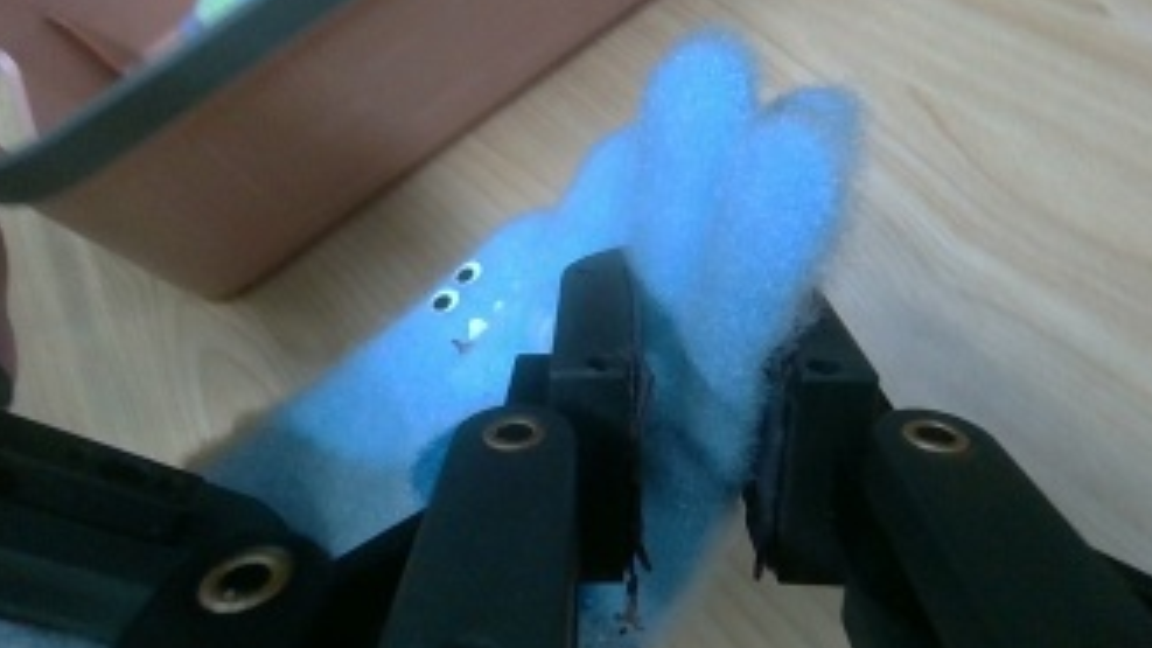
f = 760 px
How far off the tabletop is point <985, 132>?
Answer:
0.0 cm
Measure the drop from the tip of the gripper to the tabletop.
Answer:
9.3 cm
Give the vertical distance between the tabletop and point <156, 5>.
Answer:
1.8 cm
